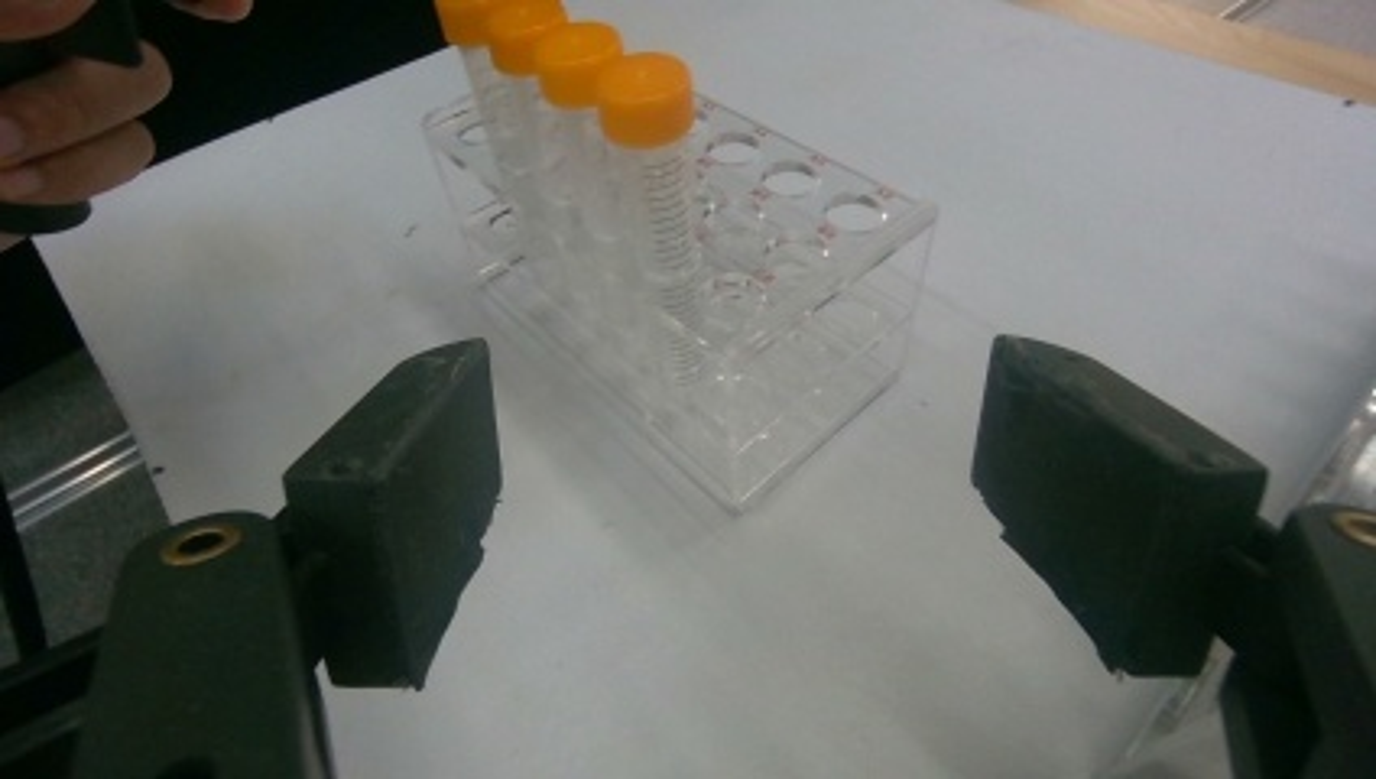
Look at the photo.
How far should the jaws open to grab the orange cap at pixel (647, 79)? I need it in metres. I'd say 0.020 metres.
